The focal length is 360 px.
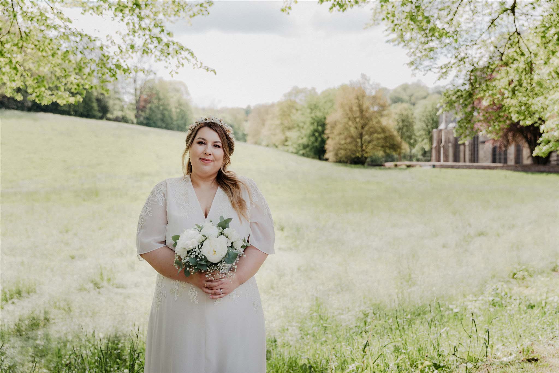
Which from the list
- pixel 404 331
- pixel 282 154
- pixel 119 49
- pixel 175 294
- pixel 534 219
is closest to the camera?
pixel 175 294

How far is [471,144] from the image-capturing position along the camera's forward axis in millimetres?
28172

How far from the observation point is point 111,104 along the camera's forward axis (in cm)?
1639

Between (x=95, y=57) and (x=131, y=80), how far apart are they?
11.1m

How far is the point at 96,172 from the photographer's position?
1517 cm

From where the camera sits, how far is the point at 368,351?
3.74m

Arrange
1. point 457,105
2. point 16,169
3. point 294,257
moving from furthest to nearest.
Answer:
1. point 16,169
2. point 294,257
3. point 457,105

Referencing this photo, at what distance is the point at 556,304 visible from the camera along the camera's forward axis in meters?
4.62

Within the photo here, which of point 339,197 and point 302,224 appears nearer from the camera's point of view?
point 302,224

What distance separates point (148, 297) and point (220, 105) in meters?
11.4

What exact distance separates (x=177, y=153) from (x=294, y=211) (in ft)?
27.4

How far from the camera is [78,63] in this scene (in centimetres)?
470

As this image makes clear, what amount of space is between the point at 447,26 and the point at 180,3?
4109 mm

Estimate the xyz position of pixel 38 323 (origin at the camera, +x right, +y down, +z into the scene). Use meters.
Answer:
(-3.44, 1.96, 5.16)

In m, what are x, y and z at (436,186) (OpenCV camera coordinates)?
(6.46, 0.01, 14.85)

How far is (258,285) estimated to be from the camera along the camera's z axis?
6.90 m

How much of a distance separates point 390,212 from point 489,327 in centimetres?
838

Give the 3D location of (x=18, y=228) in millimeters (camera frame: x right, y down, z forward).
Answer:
(-6778, 1094, 9406)

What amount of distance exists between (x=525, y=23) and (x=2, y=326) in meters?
8.80

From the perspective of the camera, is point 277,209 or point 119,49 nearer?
point 119,49

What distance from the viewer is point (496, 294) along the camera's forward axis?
226 inches

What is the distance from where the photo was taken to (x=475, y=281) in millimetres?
6676

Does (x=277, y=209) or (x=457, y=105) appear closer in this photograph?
(x=457, y=105)
